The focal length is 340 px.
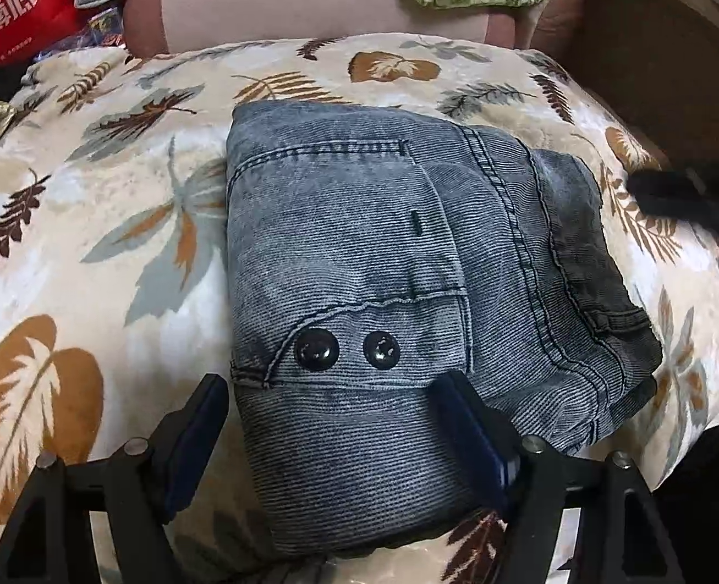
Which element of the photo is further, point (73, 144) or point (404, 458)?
point (73, 144)

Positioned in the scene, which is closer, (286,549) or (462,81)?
(286,549)

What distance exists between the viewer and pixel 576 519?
121 mm

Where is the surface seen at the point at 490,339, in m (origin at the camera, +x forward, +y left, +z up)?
(0.122, -0.050, -0.018)

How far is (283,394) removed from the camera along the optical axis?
0.336 feet

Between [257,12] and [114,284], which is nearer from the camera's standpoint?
[114,284]

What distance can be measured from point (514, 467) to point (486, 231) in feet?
0.332

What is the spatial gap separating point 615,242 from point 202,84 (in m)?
0.445

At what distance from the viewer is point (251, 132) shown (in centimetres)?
16.2

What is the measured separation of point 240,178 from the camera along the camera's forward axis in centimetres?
14.7

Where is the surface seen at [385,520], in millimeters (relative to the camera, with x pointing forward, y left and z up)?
(81, -9, -66)

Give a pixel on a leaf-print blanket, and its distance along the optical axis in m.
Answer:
[58,241], 0.166 m

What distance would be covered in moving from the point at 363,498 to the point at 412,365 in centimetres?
4.6

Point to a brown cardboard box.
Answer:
(662, 77)

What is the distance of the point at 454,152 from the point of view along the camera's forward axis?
0.552 ft

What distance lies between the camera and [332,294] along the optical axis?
0.116m

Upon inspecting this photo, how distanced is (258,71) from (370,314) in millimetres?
360

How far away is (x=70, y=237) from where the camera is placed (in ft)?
0.556

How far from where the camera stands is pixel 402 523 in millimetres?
81
